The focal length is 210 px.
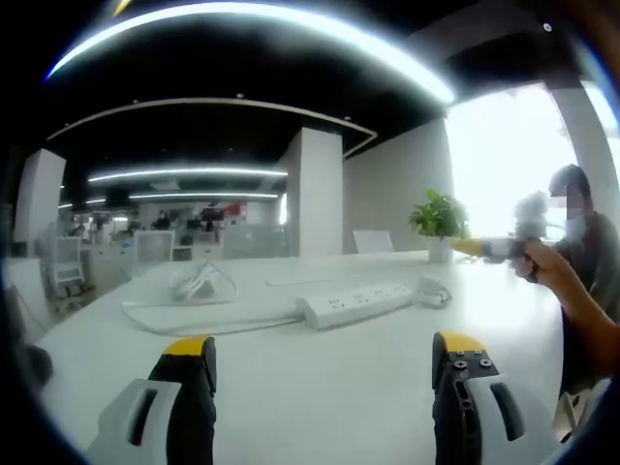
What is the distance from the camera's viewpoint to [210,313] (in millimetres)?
298

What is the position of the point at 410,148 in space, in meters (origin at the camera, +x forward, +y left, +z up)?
(2.464, -1.286, 1.338)

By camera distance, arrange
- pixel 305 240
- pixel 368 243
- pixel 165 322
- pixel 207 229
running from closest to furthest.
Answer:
pixel 165 322 → pixel 368 243 → pixel 305 240 → pixel 207 229

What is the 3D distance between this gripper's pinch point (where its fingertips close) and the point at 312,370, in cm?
8.8

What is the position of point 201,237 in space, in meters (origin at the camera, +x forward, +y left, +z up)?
(3.865, 2.488, 0.126)

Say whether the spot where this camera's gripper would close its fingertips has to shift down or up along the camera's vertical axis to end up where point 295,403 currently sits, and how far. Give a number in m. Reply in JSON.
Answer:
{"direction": "down", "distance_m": 0.075}

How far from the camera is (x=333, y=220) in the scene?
9.848 ft

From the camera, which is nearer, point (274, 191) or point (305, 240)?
point (305, 240)

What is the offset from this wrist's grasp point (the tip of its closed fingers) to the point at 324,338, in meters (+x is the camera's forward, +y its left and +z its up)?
(0.116, -0.009, -0.069)

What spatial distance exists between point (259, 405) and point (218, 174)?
15.359 feet

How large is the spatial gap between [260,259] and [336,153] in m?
2.46

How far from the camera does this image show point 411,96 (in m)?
1.91

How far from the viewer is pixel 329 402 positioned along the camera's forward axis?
0.13m

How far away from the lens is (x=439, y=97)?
1766 mm

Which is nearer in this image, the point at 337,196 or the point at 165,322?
the point at 165,322

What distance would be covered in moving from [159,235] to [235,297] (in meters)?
1.58

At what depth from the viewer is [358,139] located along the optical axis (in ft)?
10.36

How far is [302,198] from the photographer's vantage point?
2.80 meters

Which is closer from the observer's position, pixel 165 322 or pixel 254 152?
pixel 165 322

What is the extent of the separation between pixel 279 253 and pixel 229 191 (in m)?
3.63

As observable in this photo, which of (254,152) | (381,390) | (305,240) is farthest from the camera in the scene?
(254,152)

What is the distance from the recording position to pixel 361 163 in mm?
3502

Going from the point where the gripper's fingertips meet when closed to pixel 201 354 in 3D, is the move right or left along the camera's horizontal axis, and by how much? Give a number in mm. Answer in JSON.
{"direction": "left", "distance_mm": 55}

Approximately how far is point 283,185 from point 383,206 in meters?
2.45

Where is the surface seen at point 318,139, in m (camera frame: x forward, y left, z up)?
(2.822, 0.011, 1.566)

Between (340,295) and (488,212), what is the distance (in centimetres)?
215.6

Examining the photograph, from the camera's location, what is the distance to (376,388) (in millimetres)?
140
